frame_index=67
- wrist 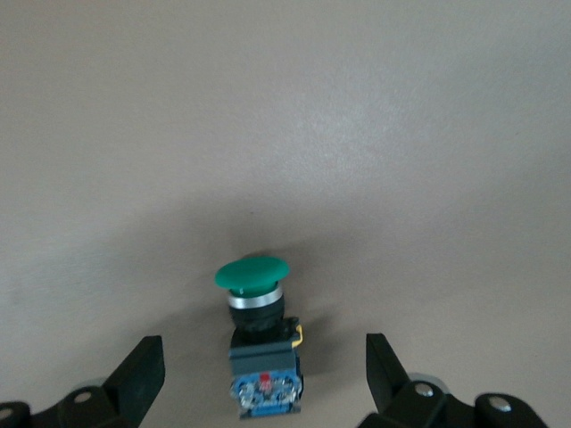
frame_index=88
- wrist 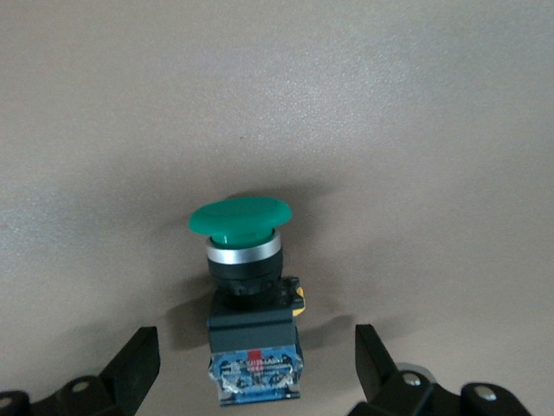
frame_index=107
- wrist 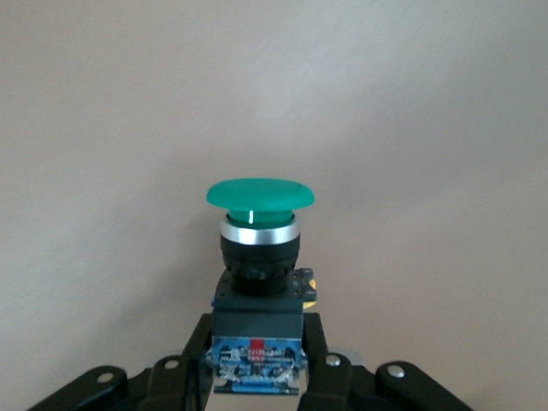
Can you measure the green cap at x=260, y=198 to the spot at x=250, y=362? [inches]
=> 2.4
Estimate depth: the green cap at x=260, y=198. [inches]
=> 5.1
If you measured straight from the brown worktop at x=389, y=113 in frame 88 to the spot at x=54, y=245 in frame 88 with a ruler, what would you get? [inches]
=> 6.4
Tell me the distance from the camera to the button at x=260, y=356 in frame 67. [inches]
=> 7.3
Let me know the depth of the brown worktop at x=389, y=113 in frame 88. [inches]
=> 5.8
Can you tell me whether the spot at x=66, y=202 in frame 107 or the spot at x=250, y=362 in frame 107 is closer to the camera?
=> spot at x=250, y=362 in frame 107
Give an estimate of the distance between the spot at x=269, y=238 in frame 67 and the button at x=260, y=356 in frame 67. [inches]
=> 2.6
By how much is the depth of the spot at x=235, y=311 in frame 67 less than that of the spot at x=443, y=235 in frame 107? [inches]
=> 3.0
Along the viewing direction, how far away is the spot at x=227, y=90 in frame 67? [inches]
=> 7.7
